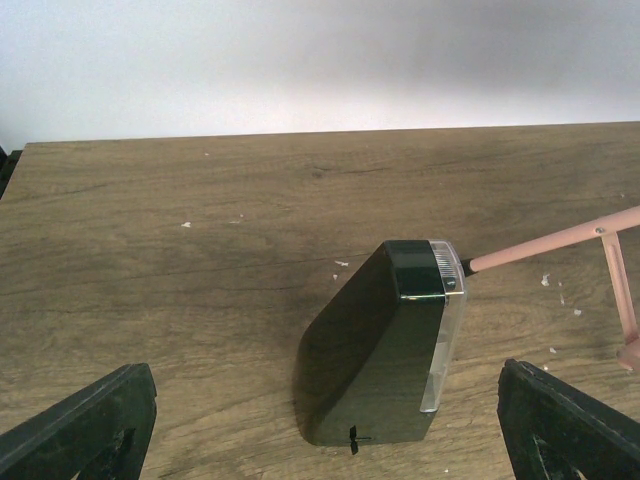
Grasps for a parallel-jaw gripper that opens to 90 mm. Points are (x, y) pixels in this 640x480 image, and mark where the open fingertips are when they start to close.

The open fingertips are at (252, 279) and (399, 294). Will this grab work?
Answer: No

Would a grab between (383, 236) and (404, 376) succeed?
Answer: Yes

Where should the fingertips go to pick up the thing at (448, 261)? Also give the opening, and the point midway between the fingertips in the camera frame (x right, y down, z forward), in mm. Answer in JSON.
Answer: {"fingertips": [[328, 285], [481, 304]], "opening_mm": 86, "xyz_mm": [45, 29, 218]}

